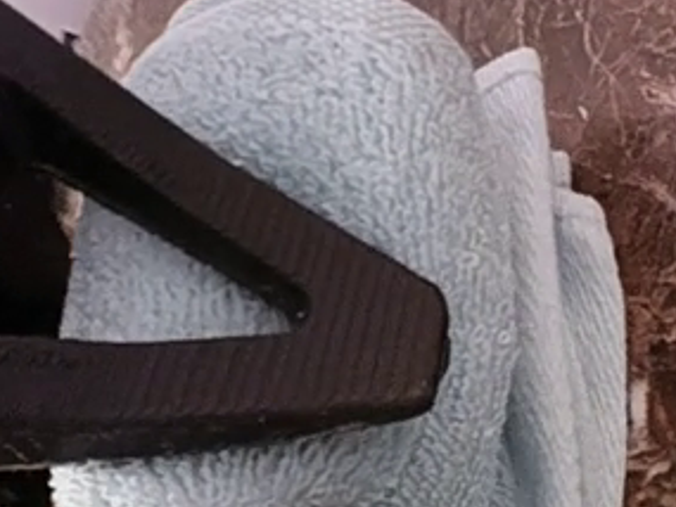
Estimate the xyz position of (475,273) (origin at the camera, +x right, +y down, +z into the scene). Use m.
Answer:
(0.017, 0.003, 0.101)

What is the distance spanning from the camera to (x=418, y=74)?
3.93 inches

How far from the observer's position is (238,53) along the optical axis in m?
0.100

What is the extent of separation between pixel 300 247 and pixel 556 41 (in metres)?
0.090

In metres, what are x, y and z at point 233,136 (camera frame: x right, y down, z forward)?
(-0.013, -0.014, 0.098)

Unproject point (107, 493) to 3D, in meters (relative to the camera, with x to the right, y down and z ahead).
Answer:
(-0.022, 0.024, 0.076)

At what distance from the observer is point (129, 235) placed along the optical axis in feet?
0.313

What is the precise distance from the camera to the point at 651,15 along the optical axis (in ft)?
0.441

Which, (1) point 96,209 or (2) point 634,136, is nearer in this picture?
(1) point 96,209

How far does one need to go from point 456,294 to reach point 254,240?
26 mm

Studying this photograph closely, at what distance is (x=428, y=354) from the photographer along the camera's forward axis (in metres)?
0.088

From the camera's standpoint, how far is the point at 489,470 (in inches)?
3.98

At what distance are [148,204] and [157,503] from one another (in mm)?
34

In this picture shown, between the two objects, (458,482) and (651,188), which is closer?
(458,482)

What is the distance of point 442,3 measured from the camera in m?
0.188

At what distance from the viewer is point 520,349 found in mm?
114

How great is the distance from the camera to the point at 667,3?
0.431ft

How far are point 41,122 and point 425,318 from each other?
4.9cm
